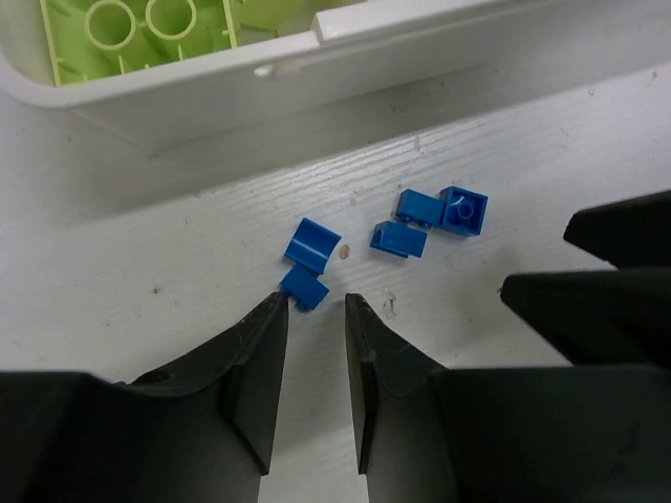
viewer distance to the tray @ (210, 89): 10 cm.
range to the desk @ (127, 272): 15 cm.
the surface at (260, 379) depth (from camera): 10 cm.
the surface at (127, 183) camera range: 15 cm.
